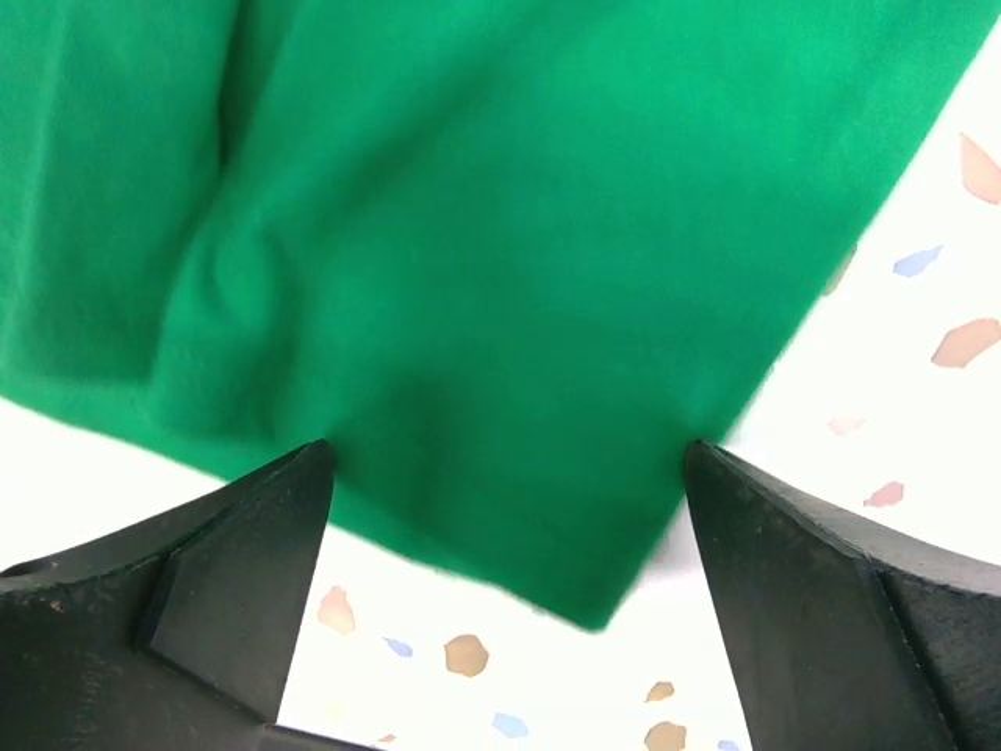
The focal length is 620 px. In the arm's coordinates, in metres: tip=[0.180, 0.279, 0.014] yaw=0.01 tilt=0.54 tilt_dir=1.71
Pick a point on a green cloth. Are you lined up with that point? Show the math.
Green cloth: at (505, 249)
Where the gripper would land: (509, 448)
Offset right in the picture ≈ -0.001 m
Offset up in the picture ≈ 0.049 m
Picture right, in the arm's axes = (cos(yaw), sin(yaw)) = (cos(0.01), sin(0.01)) = (1.000, 0.010)
Picture up, in the arm's axes = (-sin(yaw), cos(yaw)) = (-0.010, 1.000)
Move = offset right × picture right + offset up × picture up = -0.001 × (1.000, 0.010) + 0.049 × (-0.010, 1.000) = (-0.001, 0.049) m
Target = tip + move = (0.180, 0.279) + (-0.001, 0.049) = (0.179, 0.328) m
Distance to move = √((-0.001)² + 0.049²) = 0.049 m
Lined up (within 0.02 m)? 0.049 ≥ 0.02, so no
